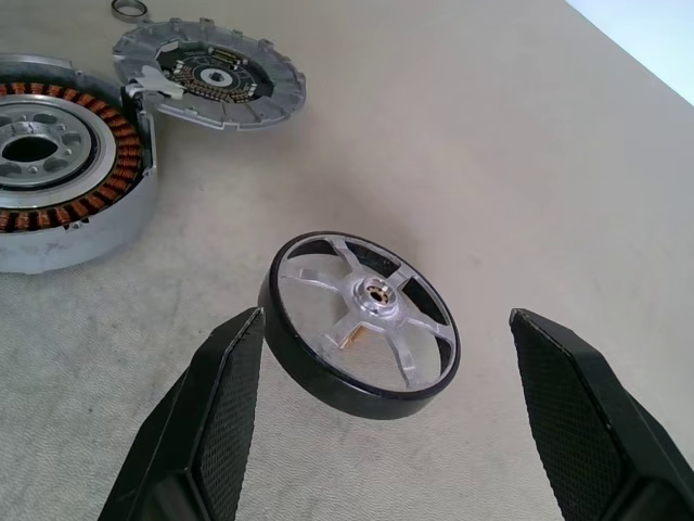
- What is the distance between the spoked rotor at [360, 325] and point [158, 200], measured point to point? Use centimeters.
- 10.9cm
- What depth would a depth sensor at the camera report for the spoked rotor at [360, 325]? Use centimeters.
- 16.0cm
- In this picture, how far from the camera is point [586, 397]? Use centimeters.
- 7.2cm
